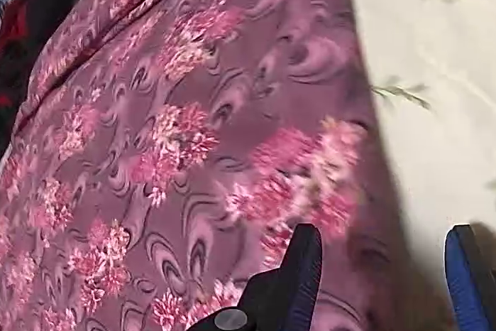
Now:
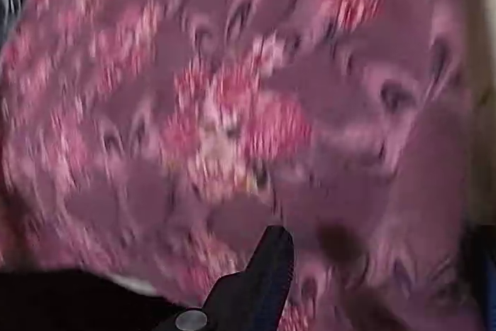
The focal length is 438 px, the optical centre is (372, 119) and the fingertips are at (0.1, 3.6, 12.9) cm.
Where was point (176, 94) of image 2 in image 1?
[159, 323]
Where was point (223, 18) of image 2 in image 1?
[183, 257]
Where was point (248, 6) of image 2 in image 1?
[201, 245]
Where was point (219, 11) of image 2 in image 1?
[178, 247]
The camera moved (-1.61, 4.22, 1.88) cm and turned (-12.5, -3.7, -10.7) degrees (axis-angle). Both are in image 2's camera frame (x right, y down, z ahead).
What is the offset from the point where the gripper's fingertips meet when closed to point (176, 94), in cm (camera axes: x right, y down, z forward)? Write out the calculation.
In image 1: (159, 323)
Lens distortion: too large to triangulate
Depth by eye: about 15.2 cm
Right of the camera: about -7.3 cm
Down from the camera: about -0.9 cm
From the fingertips = (right, down, depth) - fingertips = (-7.3, -0.9, 15.2) - (0.1, 3.6, 12.9) = (-7.4, -4.5, 2.3) cm
Between the fingers? no
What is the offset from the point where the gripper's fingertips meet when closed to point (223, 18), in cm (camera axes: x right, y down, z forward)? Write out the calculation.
In image 1: (183, 257)
Lens distortion: too large to triangulate
Depth by eye: about 15.1 cm
Right of the camera: about -5.5 cm
Down from the camera: about -3.7 cm
From the fingertips = (right, down, depth) - fingertips = (-5.5, -3.7, 15.1) - (0.1, 3.6, 12.9) = (-5.6, -7.3, 2.2) cm
Between the fingers? no
